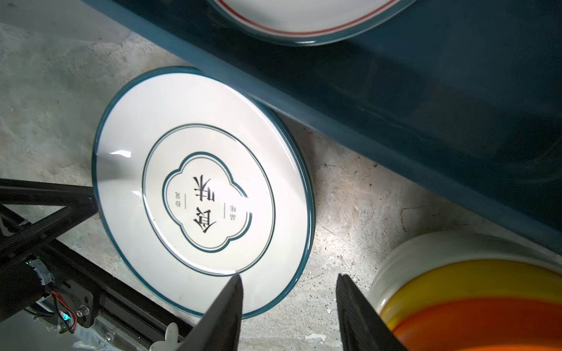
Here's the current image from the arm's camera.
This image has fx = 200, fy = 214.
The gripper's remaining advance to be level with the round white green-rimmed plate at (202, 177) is 9.2 cm.
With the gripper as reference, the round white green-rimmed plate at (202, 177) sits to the left.
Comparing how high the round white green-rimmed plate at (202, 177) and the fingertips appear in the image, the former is higher.
